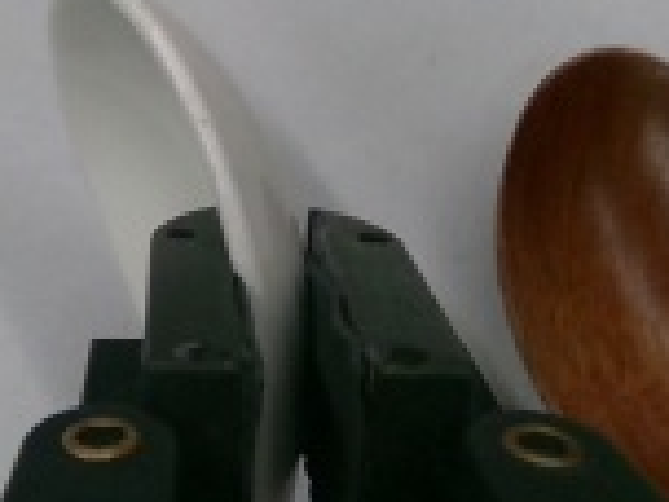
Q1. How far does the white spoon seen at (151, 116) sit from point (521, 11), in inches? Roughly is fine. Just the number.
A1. 3

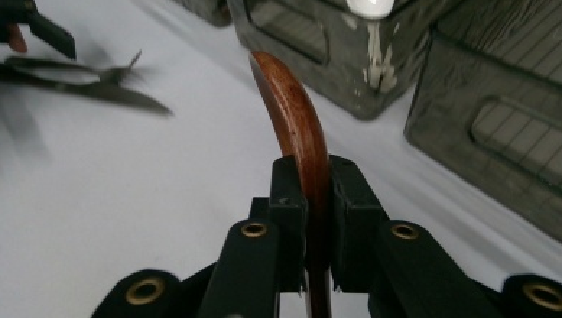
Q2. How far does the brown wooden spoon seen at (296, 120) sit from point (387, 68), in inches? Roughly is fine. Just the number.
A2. 5

